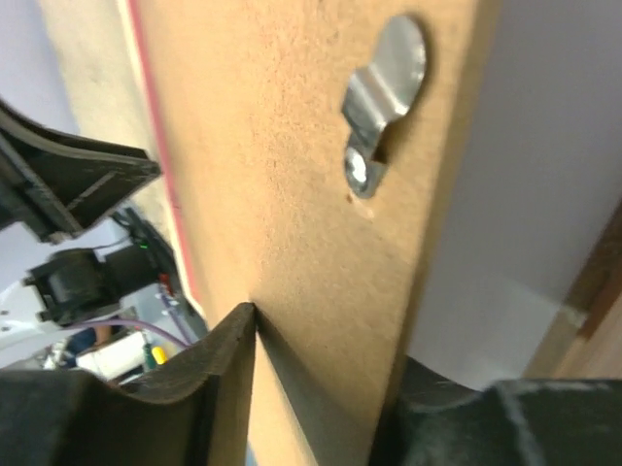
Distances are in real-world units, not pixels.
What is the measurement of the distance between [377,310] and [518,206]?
0.087 metres

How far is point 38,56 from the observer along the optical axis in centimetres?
62.2

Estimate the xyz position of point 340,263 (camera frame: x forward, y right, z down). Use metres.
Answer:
(0.081, 0.006, 0.006)

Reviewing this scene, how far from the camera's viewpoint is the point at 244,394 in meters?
0.114

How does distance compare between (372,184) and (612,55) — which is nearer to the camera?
(372,184)

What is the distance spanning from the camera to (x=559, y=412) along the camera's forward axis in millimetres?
32

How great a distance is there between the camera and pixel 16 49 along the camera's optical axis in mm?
602

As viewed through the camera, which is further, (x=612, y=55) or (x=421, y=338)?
(x=421, y=338)

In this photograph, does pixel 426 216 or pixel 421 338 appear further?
pixel 421 338

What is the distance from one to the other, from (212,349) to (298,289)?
0.081 ft

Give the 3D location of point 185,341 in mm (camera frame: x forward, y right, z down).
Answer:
(653, -197, 170)

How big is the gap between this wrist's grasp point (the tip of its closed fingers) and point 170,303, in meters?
0.528

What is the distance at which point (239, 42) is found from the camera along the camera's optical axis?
0.099m

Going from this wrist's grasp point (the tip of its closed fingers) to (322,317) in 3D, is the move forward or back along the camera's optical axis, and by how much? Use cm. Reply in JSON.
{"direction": "back", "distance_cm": 5.2}

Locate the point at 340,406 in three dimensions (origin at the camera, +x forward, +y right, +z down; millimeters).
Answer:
(101, 7, 42)

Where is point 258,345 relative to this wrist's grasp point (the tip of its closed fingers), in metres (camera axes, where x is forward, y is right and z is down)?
(0.007, -0.014, 0.013)

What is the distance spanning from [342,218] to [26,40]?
28.81 inches

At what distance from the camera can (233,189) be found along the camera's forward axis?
134mm

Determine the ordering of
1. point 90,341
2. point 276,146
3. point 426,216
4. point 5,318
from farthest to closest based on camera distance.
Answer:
point 90,341 > point 5,318 > point 276,146 > point 426,216

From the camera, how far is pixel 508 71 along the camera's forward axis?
0.403 ft

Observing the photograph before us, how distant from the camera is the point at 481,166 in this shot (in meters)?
0.141

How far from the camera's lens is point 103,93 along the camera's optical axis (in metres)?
0.489

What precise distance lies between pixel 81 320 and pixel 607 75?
0.544m

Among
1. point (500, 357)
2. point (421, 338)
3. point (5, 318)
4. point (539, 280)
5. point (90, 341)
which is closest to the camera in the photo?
point (539, 280)

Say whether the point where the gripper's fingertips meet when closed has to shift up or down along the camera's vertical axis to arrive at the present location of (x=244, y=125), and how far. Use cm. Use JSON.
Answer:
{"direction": "up", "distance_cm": 5.6}

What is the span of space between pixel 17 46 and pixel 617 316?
762mm
